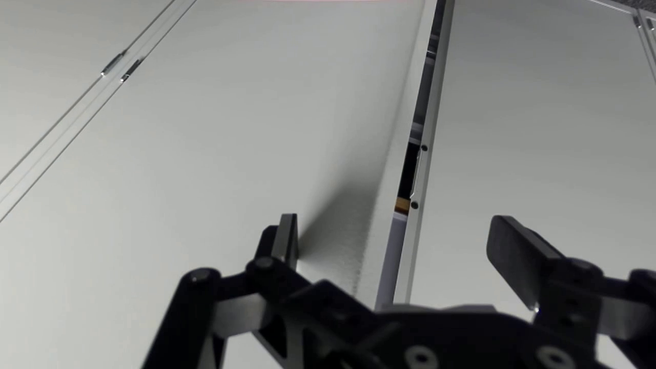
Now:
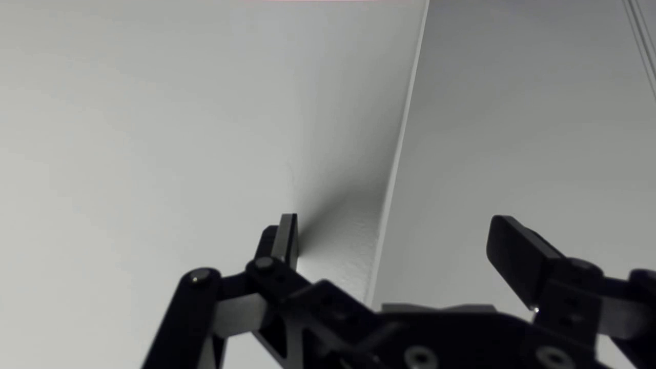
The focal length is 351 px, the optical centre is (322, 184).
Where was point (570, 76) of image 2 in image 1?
[592, 140]
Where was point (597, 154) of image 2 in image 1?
[621, 219]
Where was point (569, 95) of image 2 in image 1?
[592, 160]
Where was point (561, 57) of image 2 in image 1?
[583, 121]
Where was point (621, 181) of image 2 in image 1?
[645, 245]
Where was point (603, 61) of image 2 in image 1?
[625, 120]
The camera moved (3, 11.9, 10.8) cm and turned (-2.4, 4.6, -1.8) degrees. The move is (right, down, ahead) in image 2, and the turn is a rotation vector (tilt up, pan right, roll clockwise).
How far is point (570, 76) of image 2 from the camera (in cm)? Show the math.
Same point in image 1: (592, 140)
Lens distortion: small
With the camera's turn undone = (592, 140) rotated by (2.4, -4.6, 1.8) degrees = (552, 136)
Shift in y = 136 − 76 = 60 px
Pixels from centre = 136 − 184 = -48 px
Depth = (focal length × move down − pixels from centre × move ahead) ÷ shift = (351 × 11.9 − (-48) × 10.8) ÷ 60 = (4176.9 − (-518.4)) ÷ 60 = 4695.3 ÷ 60 = 78.3 cm
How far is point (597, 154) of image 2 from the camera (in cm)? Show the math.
Same point in image 1: (621, 219)
Lens distortion: small
With the camera's turn undone = (621, 219) rotated by (2.4, -4.6, 1.8) degrees = (574, 211)
Shift in y = 211 − 154 = 57 px
Pixels from centre = 211 − 184 = 27 px
Depth = (focal length × move down − pixels from centre × move ahead) ÷ shift = (351 × 11.9 − 27 × 10.8) ÷ 57 = (4176.9 − 291.6) ÷ 57 = 3885.3 ÷ 57 = 68.2 cm
